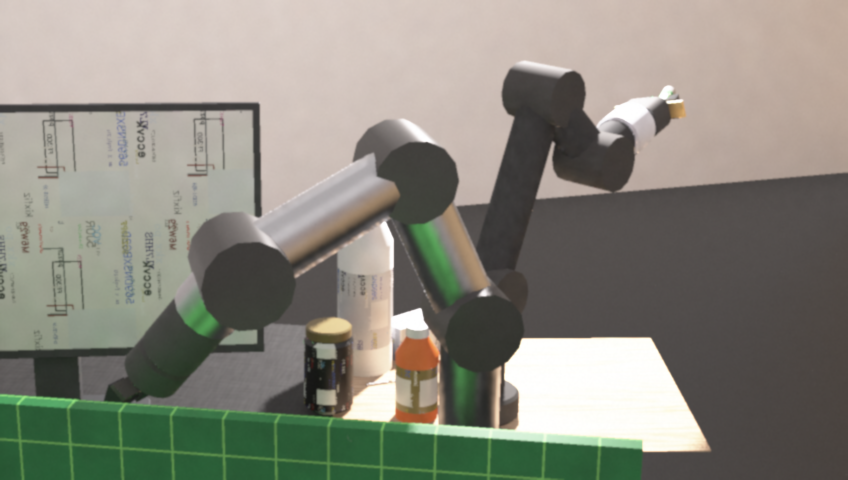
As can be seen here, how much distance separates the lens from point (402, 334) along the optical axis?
206.0 cm

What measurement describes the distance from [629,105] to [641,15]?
322.9 cm

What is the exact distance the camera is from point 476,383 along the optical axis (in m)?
1.70

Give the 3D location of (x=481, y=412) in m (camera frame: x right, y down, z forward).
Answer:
(0.067, 0.201, 1.710)

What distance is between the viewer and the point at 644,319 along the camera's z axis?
13.413ft

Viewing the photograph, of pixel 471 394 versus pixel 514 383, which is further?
pixel 514 383

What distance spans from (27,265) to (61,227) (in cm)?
6.4

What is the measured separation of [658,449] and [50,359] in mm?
767

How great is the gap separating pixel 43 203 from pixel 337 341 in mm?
405

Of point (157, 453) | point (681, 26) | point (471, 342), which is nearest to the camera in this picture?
point (157, 453)

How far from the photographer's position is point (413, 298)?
421.5 centimetres

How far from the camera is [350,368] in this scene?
1.90 meters

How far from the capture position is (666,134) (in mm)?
5283

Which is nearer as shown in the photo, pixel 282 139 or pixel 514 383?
pixel 514 383

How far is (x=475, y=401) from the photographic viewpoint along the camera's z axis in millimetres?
1703

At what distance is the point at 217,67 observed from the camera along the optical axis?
4.66 meters

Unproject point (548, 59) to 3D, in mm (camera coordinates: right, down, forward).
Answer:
(428, -621, 5037)

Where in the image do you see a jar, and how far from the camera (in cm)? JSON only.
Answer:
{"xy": [328, 365], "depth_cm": 187.9}
